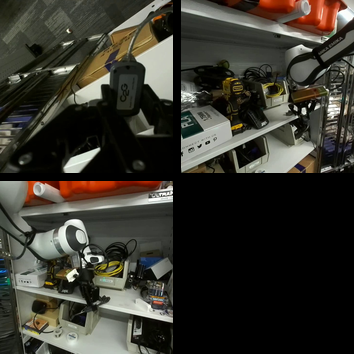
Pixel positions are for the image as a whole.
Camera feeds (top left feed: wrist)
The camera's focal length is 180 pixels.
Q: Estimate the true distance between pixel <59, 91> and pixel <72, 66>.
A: 0.226 m
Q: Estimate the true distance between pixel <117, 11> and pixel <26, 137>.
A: 1.335 m
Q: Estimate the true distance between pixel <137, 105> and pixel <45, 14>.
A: 1.694 m
